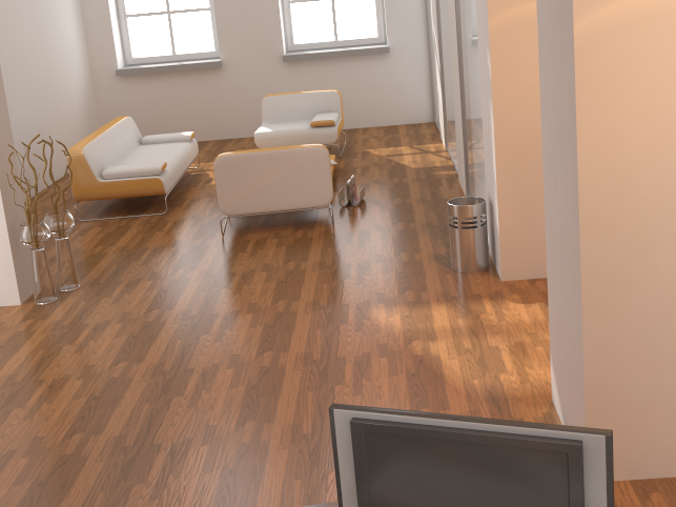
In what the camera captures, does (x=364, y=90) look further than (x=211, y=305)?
Yes

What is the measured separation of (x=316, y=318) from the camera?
5.52 m

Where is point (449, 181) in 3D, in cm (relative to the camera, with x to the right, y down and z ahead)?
(103, -66, 855)

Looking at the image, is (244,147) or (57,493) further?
(244,147)

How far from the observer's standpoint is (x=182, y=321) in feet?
18.6

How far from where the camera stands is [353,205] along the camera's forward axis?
7976 mm

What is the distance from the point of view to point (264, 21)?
11452 mm

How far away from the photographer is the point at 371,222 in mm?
7436

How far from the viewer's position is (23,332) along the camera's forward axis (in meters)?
5.74

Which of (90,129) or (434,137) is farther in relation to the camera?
(90,129)

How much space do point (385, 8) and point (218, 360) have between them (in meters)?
7.35

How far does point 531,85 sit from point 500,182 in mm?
611

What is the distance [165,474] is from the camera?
395 cm

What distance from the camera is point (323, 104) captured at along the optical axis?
10.5m

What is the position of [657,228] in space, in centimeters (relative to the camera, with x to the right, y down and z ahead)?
(113, -9, 329)

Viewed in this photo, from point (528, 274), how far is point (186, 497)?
2843 millimetres

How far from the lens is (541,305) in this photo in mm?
5385

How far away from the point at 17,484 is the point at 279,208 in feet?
12.2

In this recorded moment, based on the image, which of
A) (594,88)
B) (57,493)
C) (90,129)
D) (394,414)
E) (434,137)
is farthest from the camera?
(90,129)

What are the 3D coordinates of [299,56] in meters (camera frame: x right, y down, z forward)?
(-0.48, -2.45, 11.48)

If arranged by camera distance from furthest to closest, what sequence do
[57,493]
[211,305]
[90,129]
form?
1. [90,129]
2. [211,305]
3. [57,493]

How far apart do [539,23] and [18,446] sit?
2.96m

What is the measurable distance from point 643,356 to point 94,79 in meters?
9.65
